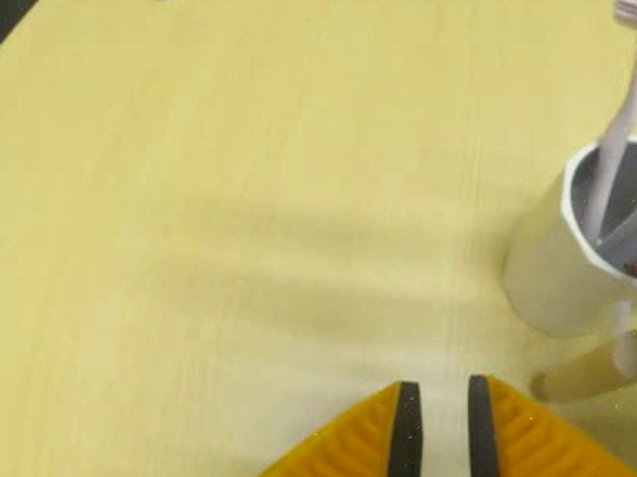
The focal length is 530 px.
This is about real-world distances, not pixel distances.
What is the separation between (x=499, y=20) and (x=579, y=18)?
0.076 m

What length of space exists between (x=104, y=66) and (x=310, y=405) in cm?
30.5

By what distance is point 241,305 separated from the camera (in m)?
0.272

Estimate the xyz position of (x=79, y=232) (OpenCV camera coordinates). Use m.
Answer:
(-0.149, 0.001, 0.297)

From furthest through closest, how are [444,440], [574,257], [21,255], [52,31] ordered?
[52,31]
[21,255]
[444,440]
[574,257]

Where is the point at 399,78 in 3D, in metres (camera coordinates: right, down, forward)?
(0.053, -0.124, 0.333)

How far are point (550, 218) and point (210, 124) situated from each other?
223 mm

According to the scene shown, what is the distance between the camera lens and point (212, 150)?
31.5 cm

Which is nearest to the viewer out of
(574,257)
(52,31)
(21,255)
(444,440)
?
(574,257)

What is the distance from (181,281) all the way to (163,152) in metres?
0.097

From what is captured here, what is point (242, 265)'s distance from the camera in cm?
28.2

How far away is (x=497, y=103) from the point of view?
32.0 cm

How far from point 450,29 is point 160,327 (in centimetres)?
31.0

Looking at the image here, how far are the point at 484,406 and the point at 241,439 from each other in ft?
0.502

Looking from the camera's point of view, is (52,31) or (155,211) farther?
(52,31)

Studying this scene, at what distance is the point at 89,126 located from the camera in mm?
329

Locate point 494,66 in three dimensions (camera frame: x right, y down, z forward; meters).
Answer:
(0.124, -0.139, 0.334)

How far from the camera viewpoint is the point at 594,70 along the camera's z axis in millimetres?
328

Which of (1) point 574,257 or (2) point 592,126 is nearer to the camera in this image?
(1) point 574,257

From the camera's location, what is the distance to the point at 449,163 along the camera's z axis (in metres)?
0.302

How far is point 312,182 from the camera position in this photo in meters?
0.302

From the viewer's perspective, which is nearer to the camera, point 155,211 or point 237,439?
point 237,439

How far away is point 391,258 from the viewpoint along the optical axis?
0.914 ft
